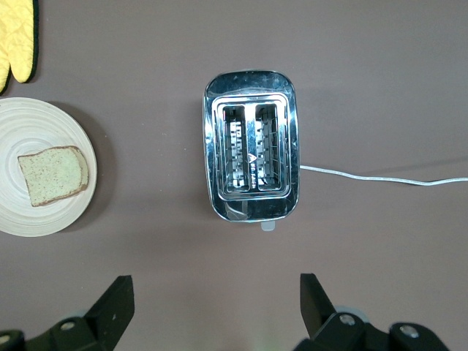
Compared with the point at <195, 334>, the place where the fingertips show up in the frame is higher.
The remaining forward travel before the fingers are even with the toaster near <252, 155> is 31 cm.
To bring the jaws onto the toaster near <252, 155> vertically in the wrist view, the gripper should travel 6 cm up.
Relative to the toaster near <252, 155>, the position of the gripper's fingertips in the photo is lower.
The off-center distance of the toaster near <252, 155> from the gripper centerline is 4 cm to the right.
